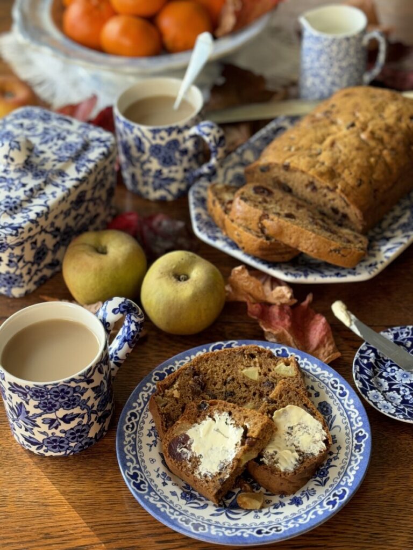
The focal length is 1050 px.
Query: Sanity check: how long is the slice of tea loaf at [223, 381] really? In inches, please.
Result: about 4.6 in
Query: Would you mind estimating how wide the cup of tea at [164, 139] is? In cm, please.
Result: about 10.2 cm
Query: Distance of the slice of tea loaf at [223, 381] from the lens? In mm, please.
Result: about 812 mm
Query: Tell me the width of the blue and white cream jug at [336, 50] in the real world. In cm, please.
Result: about 9.0 cm
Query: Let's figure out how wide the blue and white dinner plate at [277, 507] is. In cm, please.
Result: about 18.0 cm
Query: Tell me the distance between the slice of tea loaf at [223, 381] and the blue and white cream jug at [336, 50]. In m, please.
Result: about 0.447 m
